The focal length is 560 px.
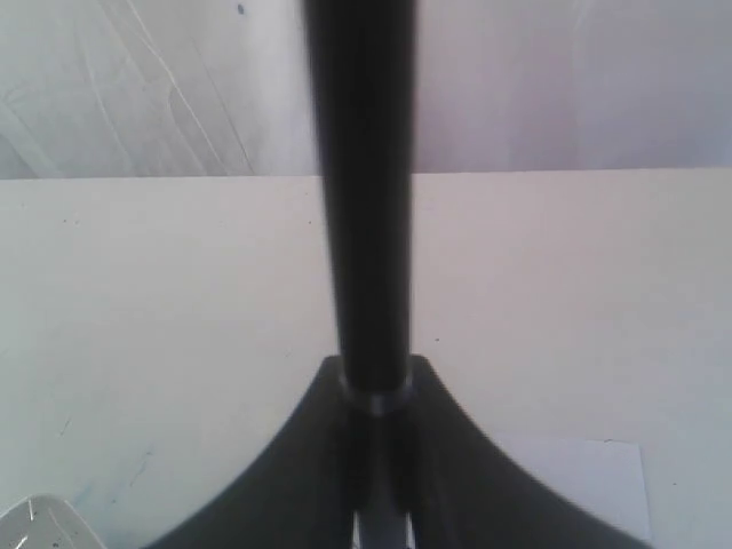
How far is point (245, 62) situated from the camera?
62.7 centimetres

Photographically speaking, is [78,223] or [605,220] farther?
[78,223]

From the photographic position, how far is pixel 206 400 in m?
0.415

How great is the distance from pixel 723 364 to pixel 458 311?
165mm

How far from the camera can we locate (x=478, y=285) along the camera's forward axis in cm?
42.7

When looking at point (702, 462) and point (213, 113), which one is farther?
point (213, 113)

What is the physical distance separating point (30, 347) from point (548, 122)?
52.9cm

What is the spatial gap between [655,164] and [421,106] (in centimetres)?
23.8

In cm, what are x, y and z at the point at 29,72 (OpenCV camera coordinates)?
(-45.7, -24.2, 77.5)

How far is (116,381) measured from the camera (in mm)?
451

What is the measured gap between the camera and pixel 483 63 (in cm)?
53.9

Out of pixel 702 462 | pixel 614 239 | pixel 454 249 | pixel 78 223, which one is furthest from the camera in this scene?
pixel 78 223

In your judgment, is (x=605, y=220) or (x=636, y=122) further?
(x=636, y=122)

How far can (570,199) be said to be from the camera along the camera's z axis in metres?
0.466

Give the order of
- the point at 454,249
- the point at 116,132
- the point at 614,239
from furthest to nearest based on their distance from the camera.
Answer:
the point at 116,132 → the point at 454,249 → the point at 614,239

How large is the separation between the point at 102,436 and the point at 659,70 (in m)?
0.540

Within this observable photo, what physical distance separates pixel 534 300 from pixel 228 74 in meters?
0.440

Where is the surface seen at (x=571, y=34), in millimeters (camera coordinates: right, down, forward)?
(180, -188, 496)

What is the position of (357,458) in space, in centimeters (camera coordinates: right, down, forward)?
(-0.1, 3.6, 9.8)

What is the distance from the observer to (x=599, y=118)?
542 millimetres

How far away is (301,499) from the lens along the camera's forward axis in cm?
7.0

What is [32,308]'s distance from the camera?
547mm

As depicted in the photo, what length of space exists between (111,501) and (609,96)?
52.1 centimetres
